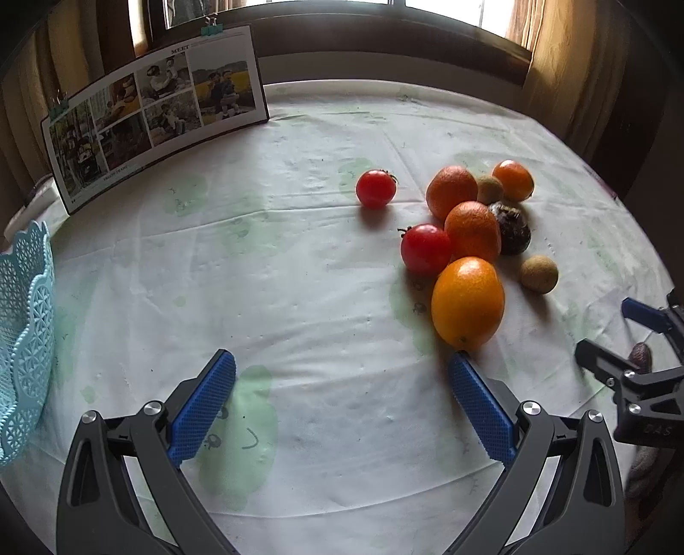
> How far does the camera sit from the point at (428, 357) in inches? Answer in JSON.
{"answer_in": 4.6}
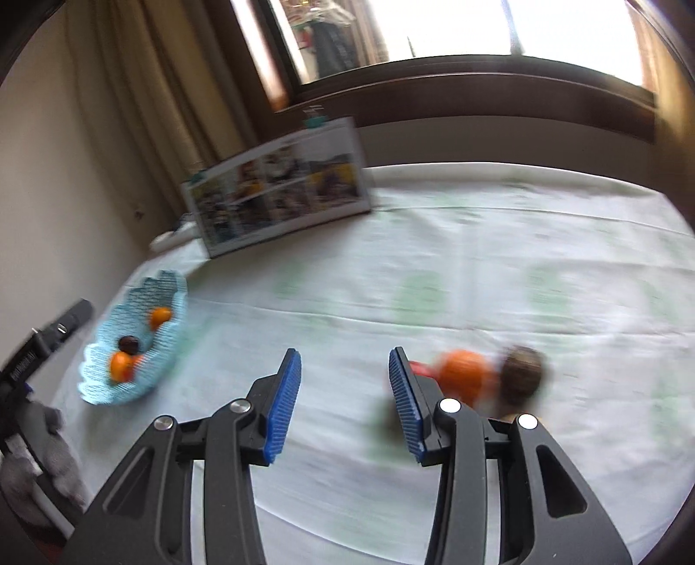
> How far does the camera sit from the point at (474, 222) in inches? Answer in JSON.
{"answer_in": 11.3}
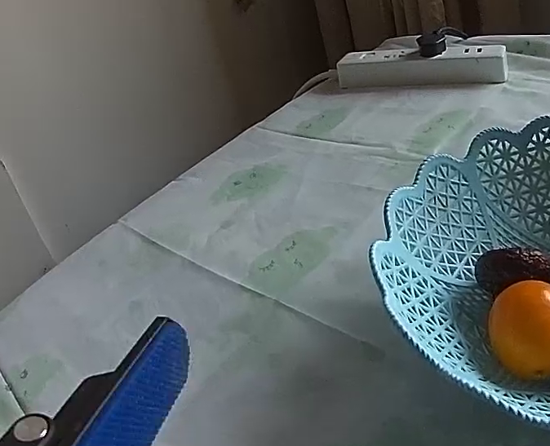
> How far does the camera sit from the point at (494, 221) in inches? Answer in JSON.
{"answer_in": 10.3}
